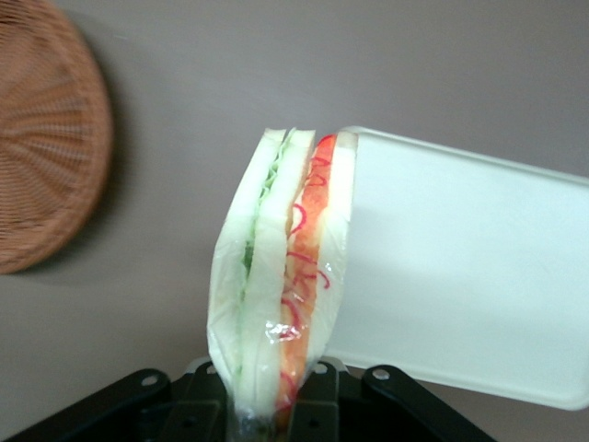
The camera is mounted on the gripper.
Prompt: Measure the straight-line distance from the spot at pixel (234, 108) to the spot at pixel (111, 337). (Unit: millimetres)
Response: 302

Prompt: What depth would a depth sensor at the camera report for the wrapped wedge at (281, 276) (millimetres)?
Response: 114

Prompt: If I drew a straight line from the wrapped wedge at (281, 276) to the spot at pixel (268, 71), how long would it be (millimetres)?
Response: 324

